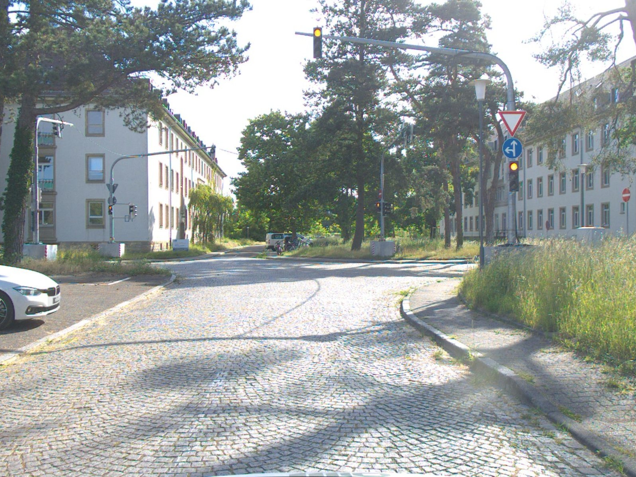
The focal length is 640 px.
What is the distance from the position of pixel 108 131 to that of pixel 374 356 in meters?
47.0

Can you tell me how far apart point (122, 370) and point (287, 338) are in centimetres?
295

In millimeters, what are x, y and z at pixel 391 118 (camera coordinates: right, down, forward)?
(4676, -7322, 41048)

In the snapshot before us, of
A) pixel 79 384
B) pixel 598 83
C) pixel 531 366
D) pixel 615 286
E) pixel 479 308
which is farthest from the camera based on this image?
pixel 598 83

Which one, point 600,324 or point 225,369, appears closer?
point 225,369

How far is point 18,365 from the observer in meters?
8.31

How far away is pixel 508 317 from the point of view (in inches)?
423

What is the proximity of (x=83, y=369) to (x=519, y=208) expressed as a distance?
7740cm

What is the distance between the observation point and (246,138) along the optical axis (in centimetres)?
6065

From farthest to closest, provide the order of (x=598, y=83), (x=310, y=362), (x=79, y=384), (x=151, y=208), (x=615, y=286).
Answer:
(x=151, y=208) → (x=598, y=83) → (x=615, y=286) → (x=310, y=362) → (x=79, y=384)

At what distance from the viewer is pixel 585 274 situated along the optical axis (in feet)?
32.4

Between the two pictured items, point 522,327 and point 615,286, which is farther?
point 522,327

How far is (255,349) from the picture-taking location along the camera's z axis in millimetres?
8693

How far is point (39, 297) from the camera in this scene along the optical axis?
35.8 ft

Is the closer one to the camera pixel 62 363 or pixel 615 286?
pixel 62 363

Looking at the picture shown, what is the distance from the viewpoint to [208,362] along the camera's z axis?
25.8 feet

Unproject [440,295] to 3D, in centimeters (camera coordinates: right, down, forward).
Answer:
(300, 135, 1582)

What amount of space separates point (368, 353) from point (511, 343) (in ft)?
6.45

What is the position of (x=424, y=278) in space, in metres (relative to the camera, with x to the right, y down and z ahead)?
(3.95, 1.41, 23.86)

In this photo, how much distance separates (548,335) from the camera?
9022mm

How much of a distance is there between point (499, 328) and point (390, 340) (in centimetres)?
179

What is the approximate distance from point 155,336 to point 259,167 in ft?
163

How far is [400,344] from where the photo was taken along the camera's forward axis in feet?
30.7
